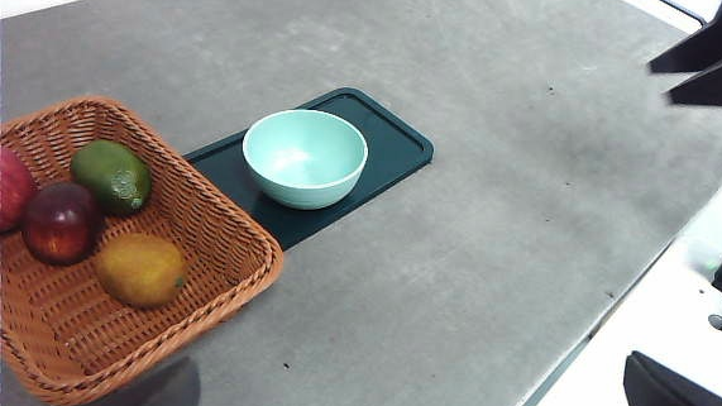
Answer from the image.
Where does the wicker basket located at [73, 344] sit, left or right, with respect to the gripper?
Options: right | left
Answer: left
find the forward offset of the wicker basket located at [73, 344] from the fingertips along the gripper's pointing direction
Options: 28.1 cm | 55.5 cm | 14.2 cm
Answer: 28.1 cm
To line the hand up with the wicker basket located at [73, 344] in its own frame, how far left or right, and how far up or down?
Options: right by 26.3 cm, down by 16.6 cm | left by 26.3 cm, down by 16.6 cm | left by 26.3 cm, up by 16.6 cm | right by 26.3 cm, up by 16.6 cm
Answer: left by 26.3 cm, down by 16.6 cm
